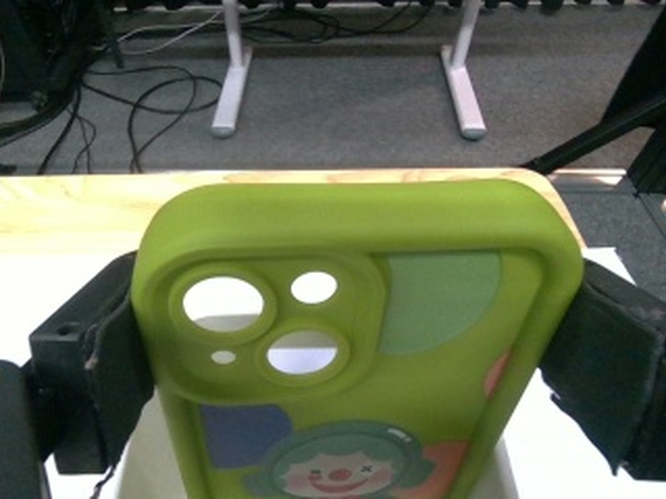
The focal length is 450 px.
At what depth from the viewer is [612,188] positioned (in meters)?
1.300

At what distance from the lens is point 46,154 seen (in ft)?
4.262

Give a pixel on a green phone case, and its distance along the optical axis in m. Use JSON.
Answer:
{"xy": [361, 352], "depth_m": 0.080}

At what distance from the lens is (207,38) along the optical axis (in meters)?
1.738

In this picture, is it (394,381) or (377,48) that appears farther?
(377,48)

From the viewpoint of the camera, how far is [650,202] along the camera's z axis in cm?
125.5

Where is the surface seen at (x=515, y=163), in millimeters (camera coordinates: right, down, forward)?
(530, -253, 1362)

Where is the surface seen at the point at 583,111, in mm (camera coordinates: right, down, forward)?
(816, -453, 1531)

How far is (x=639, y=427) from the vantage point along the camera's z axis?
0.072 meters

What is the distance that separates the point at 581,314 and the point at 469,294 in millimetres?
20

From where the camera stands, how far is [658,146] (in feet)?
3.890

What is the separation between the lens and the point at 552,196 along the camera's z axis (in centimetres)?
34.7

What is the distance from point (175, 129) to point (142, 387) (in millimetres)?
1451

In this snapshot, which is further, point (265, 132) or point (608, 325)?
point (265, 132)

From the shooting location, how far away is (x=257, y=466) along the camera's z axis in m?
0.098

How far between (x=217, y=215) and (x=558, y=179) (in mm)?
1419

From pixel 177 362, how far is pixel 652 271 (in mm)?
1320

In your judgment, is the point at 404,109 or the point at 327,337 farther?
the point at 404,109
